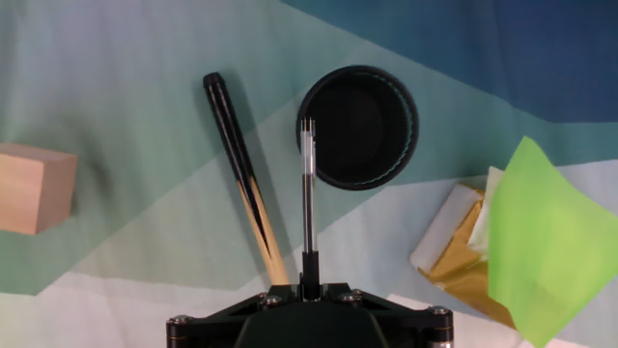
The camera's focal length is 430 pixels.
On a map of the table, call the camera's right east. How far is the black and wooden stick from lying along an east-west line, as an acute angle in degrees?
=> 73
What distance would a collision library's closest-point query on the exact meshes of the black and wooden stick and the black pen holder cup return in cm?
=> 5
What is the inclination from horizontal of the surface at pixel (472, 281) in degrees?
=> 24
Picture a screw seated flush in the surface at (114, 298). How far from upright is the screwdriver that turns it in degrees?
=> 0
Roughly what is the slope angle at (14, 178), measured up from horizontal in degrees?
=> 4
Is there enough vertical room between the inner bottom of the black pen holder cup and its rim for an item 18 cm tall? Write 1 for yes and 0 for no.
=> 0
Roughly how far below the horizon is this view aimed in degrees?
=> 82
